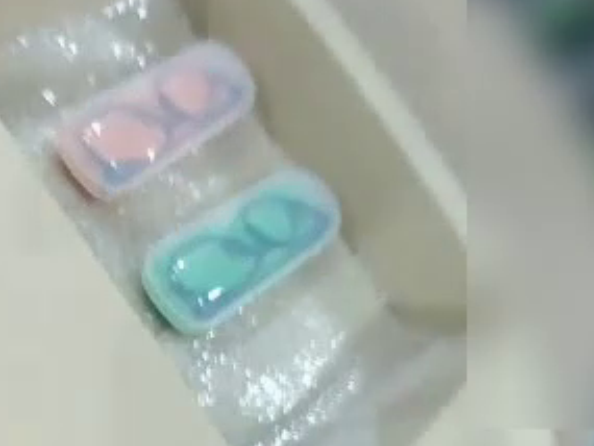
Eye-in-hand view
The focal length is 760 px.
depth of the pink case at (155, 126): 49 cm.
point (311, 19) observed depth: 53 cm.
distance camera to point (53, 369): 33 cm.
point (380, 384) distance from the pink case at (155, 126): 23 cm.
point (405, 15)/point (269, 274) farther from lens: Point (405, 15).
